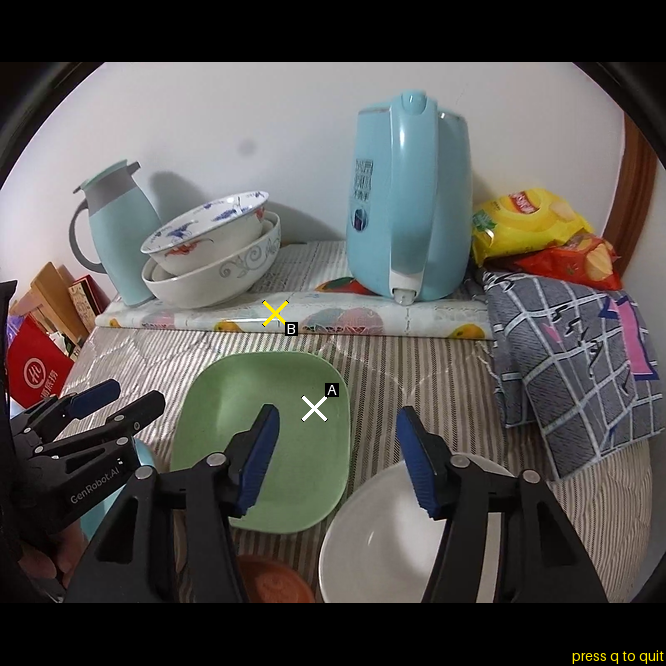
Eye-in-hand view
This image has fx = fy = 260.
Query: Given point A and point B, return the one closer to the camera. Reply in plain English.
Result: Of point A and point B, nearest the camera position is point A.
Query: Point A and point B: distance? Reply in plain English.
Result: Measured in 3D, the distance from point A to point B is 0.104m.
